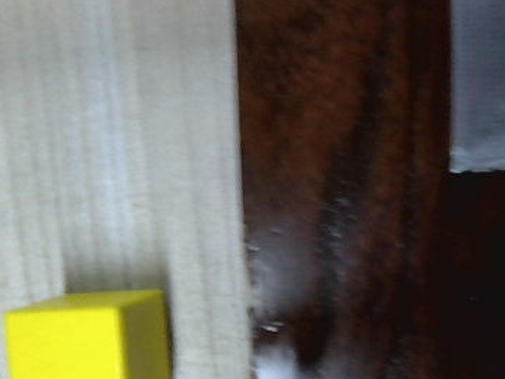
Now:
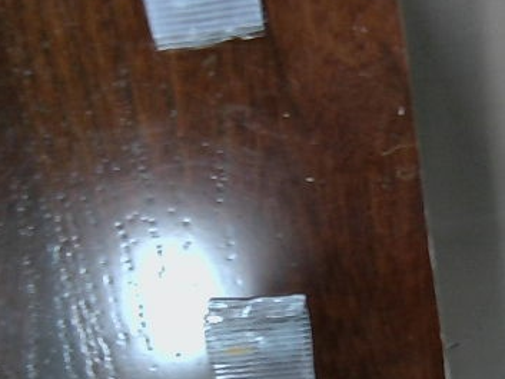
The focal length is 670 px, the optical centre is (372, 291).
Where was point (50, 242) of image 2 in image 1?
out of view
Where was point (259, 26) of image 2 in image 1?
out of view
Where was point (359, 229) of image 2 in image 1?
out of view
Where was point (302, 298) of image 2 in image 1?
out of view
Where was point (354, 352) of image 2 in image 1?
out of view
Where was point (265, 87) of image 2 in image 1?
out of view
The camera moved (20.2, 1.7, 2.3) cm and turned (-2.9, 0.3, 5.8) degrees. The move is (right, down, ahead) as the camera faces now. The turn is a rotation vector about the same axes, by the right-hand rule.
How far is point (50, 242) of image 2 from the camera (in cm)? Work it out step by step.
Match in image 1: out of view, so can't triangulate
Depth by eye: about 20.2 cm
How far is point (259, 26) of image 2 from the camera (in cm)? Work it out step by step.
Match in image 1: out of view, so can't triangulate
Depth by eye: about 18.8 cm
